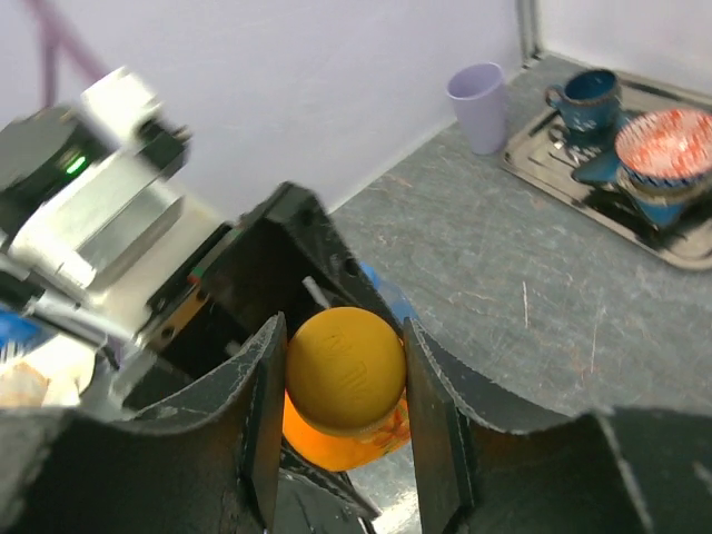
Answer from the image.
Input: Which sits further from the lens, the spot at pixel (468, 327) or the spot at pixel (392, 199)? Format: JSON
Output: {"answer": "spot at pixel (392, 199)"}
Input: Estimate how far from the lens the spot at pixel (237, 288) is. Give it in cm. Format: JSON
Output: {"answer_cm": 18.4}
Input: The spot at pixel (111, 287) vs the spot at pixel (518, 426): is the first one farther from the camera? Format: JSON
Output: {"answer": true}
